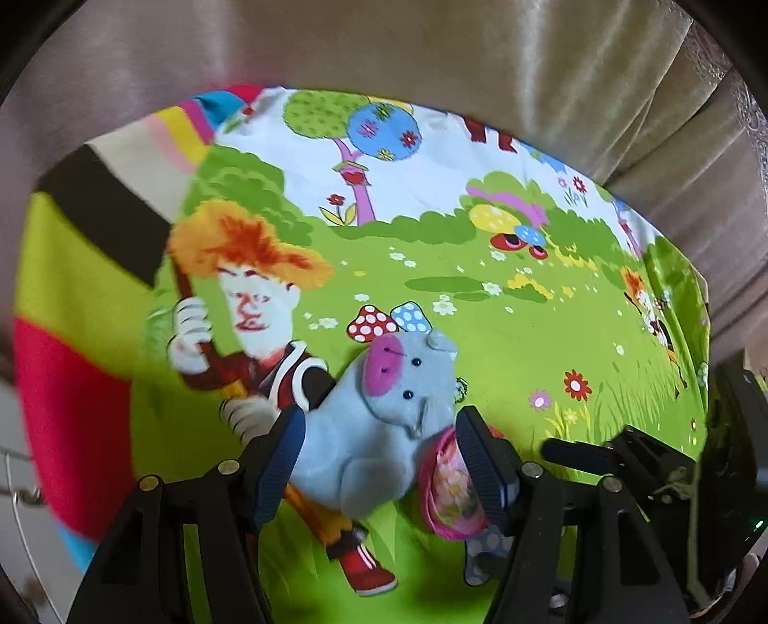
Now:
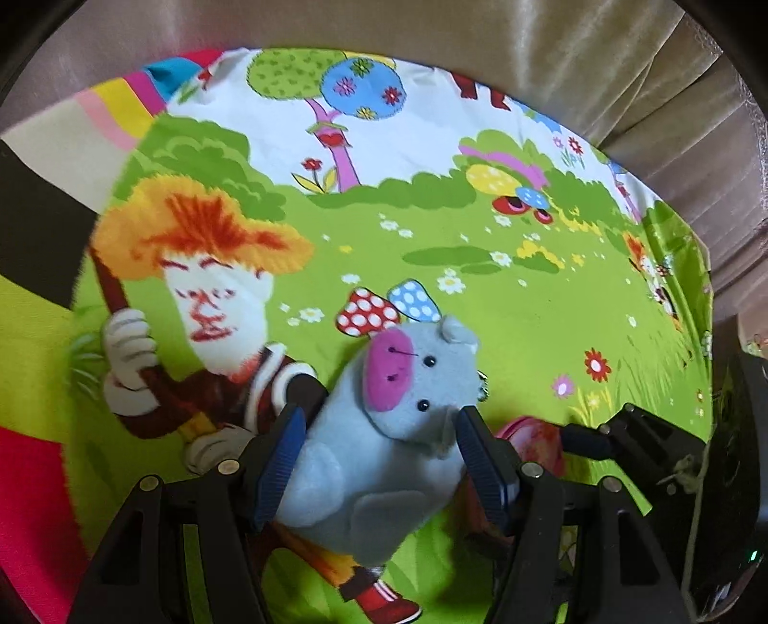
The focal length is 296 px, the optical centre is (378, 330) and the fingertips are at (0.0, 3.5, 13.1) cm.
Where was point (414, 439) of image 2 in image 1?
[399, 421]
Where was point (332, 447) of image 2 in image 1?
[333, 418]
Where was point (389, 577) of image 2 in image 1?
[370, 543]
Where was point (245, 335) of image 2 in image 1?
[275, 331]
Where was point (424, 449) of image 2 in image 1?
[406, 429]
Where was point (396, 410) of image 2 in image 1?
[386, 396]
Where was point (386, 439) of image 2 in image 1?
[376, 419]
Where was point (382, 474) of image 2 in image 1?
[370, 443]
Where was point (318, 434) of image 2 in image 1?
[323, 410]
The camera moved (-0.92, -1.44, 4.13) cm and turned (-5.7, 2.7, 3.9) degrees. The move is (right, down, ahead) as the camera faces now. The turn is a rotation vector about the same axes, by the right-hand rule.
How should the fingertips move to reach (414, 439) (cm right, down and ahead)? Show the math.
Same point in image 1: (399, 421)
Lens distortion: small
Without the rotation = (399, 421) rotated by (5.7, -2.7, -3.9) degrees = (390, 388)
Disparity in y = 388 - 439 = -51 px
Pixels from centre = 388 - 330 = 58 px
Depth = (focal length * move down - pixels from centre * move ahead) / disparity = (296 * (-1.44) - 58 * 4.13) / (-51) = (-426.24 - 239.54) / (-51) = -665.78 / (-51) = 13.1 cm
Right of the camera ~ 1.7 cm
Down from the camera ~ 5.1 cm
From the fingertips = (right, down, depth) - fingertips = (1.7, 5.1, 13.1) - (0.0, 3.5, 13.1) = (1.7, 1.6, 0.0) cm
Between the fingers? maybe
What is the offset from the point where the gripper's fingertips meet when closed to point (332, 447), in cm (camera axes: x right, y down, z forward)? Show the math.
Same point in image 1: (333, 418)
Lens distortion: small
Without the rotation = (333, 418) rotated by (5.7, -2.7, -3.9) degrees = (325, 391)
Disparity in y = 391 - 447 = -56 px
Pixels from centre = 391 - 330 = 61 px
Depth = (focal length * move down - pixels from centre * move ahead) / disparity = (296 * (-1.44) - 61 * 4.13) / (-56) = (-426.24 - 251.93) / (-56) = -678.17 / (-56) = 12.1 cm
Right of the camera ~ -2.0 cm
Down from the camera ~ 5.1 cm
From the fingertips = (right, down, depth) - fingertips = (-2.0, 5.1, 12.1) - (0.0, 3.5, 13.1) = (-2.0, 1.6, -1.0) cm
Between the fingers? maybe
